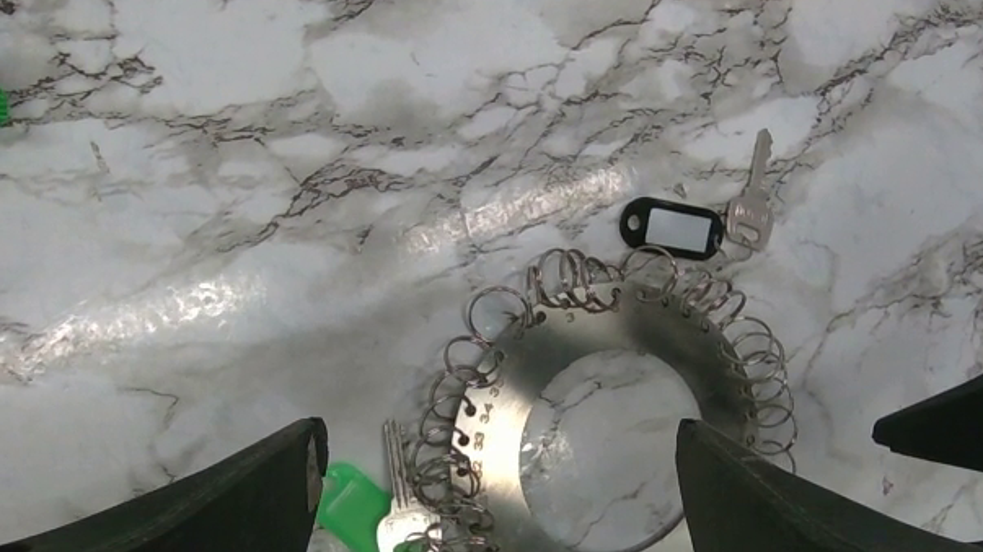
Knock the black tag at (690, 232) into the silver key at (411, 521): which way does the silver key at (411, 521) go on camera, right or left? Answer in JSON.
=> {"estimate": "left"}
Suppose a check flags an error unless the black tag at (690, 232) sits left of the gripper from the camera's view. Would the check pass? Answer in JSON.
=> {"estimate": "no"}
